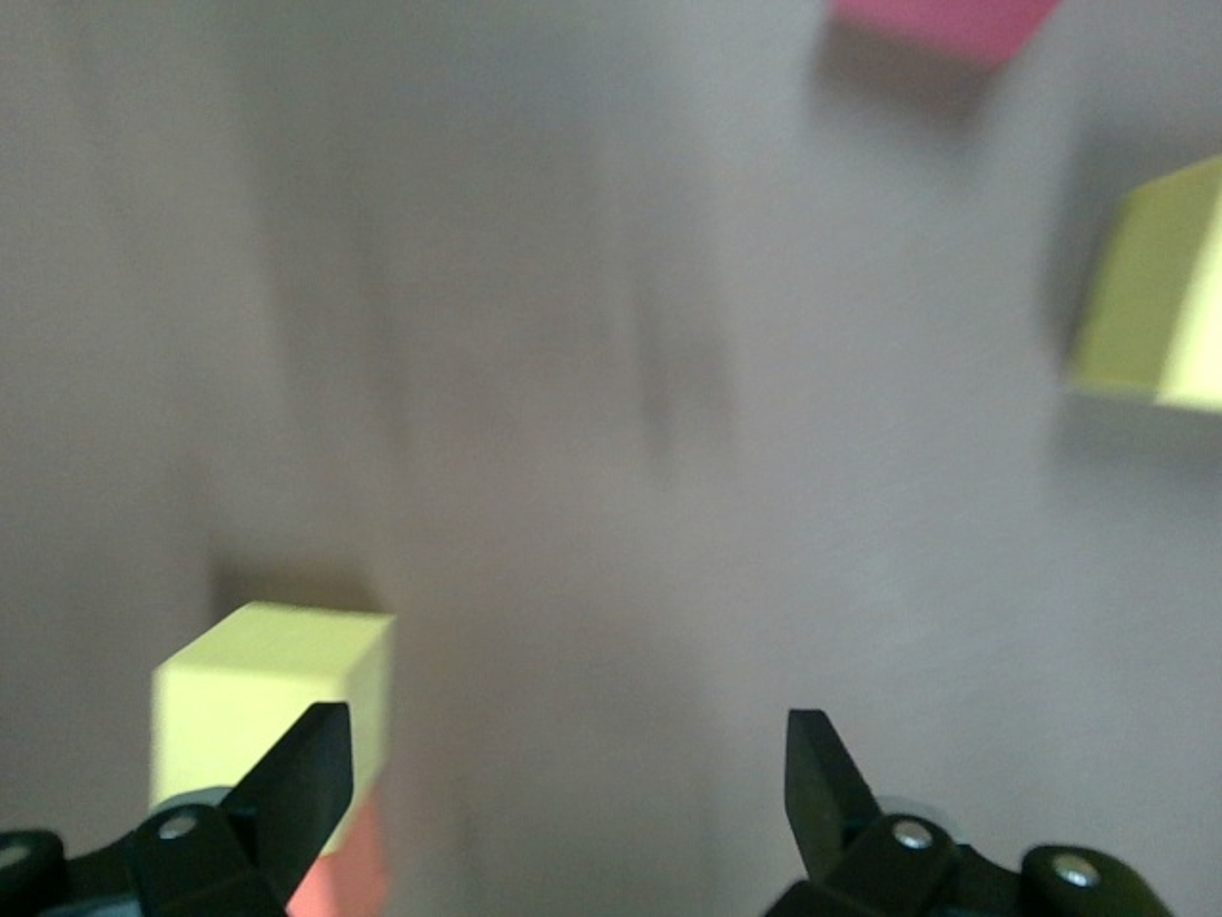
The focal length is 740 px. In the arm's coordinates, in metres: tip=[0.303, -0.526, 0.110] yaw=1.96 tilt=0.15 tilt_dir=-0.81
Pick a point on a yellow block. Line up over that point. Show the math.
Yellow block: at (1152, 329)
Where the gripper would land: (632, 588)
Error right in the image ~ 0.156 m
Error up in the image ~ 0.091 m
Image right, in the arm's axes = (cos(yaw), sin(yaw)) = (cos(1.96), sin(1.96)) = (-0.379, 0.925)
Image up, in the arm's axes = (-sin(yaw), cos(yaw)) = (-0.925, -0.379)
Move = error right * image right + error up * image up = 0.156 * (-0.379, 0.925) + 0.091 * (-0.925, -0.379) = (-0.143, 0.110) m
New position = tip + move = (0.303, -0.526) + (-0.143, 0.110) = (0.160, -0.416) m
Length of the move = sqrt((-0.143)**2 + 0.110**2) = 0.180 m
Lined up already (within 0.02 m)? 0.180 >= 0.02, so no
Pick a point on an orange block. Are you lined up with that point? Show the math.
Orange block: at (346, 883)
Where the gripper would land: (632, 588)
Error right in the image ~ -0.099 m
Error up in the image ~ -0.098 m
Image right, in the arm's axes = (cos(yaw), sin(yaw)) = (cos(1.96), sin(1.96)) = (-0.379, 0.925)
Image up, in the arm's axes = (-sin(yaw), cos(yaw)) = (-0.925, -0.379)
Move = error right * image right + error up * image up = -0.099 * (-0.379, 0.925) + (-0.098) * (-0.925, -0.379) = (0.128, -0.054) m
New position = tip + move = (0.303, -0.526) + (0.128, -0.054) = (0.431, -0.580) m
Length of the move = sqrt(0.128**2 + (-0.054)**2) = 0.139 m
Lined up (within 0.02 m)? 0.139 >= 0.02, so no
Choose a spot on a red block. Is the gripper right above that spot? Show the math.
Red block: at (986, 33)
Where the gripper would land: (632, 588)
Error right in the image ~ 0.114 m
Error up in the image ~ 0.181 m
Image right, in the arm's axes = (cos(yaw), sin(yaw)) = (cos(1.96), sin(1.96)) = (-0.379, 0.925)
Image up, in the arm's axes = (-sin(yaw), cos(yaw)) = (-0.925, -0.379)
Move = error right * image right + error up * image up = 0.114 * (-0.379, 0.925) + 0.181 * (-0.925, -0.379) = (-0.211, 0.037) m
New position = tip + move = (0.303, -0.526) + (-0.211, 0.037) = (0.092, -0.489) m
Length of the move = sqrt((-0.211)**2 + 0.037**2) = 0.214 m
Lined up (within 0.02 m)? 0.214 >= 0.02, so no
